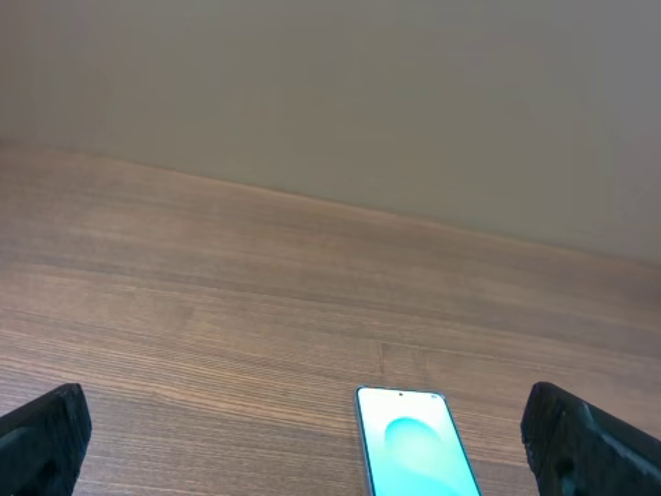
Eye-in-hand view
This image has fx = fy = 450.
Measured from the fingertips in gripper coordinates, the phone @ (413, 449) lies 6.9 cm to the right, 17.7 cm down and 13.5 cm forward.
